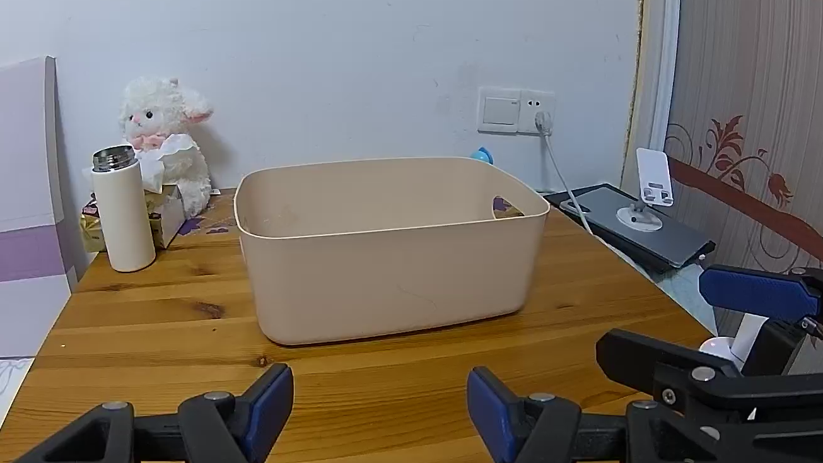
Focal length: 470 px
Taking max over x of the image's centre point and the white thermos, which would be picked, the object or the centre? Return JSON.
=> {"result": "the centre"}
Does the white thermos lie within pixel columns width / 2 to width? Return JSON.
=> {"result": "no"}
